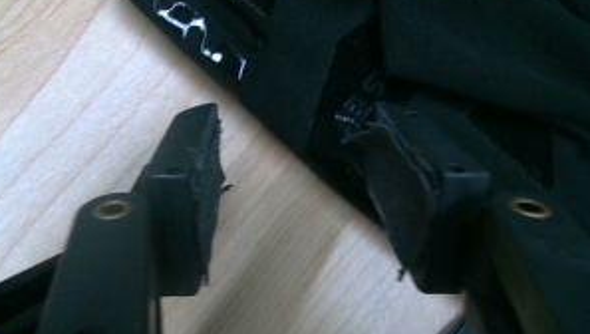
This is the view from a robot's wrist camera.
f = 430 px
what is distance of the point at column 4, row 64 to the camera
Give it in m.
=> It's roughly 0.115m from the lens.
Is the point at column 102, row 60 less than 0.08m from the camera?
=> No.
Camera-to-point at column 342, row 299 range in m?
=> Somewhere near 0.114m.
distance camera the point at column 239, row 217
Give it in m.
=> It's roughly 0.115m from the lens.
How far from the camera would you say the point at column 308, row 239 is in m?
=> 0.117m, roughly.
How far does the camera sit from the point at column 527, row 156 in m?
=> It's about 0.123m away.
